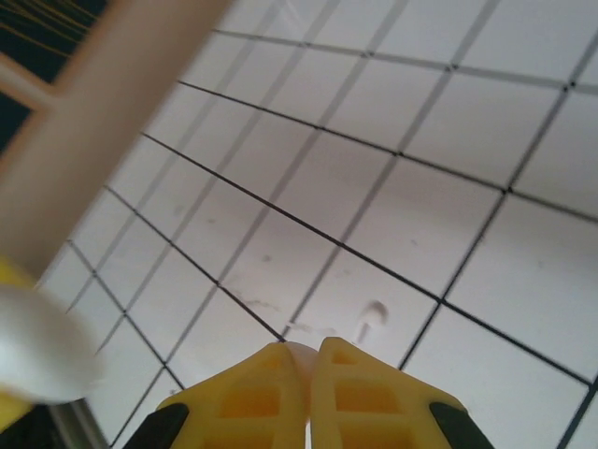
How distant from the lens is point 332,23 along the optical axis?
0.458 m

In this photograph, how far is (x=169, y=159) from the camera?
0.516 m

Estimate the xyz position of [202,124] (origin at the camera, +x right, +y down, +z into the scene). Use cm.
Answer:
(-13.4, -14.3, 51.0)

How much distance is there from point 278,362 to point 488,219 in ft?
0.839

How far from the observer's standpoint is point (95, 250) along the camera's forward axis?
52.0 centimetres

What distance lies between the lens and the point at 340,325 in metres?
0.308

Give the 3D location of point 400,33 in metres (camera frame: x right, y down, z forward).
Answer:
(0.111, -0.212, 0.398)

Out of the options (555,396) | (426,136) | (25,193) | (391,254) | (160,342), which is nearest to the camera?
(555,396)

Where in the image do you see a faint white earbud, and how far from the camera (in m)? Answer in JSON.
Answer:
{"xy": [373, 319], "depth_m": 0.297}

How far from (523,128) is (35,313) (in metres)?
0.339

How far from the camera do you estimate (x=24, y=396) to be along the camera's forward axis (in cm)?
12.2

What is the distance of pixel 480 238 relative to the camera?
0.922ft

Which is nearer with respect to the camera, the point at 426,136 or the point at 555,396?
the point at 555,396

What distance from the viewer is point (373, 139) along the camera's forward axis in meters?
0.363

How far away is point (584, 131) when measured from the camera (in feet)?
0.897

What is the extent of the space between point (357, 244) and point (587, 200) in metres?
0.170

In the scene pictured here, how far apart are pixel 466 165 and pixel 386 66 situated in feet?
0.498

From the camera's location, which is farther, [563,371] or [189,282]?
[189,282]
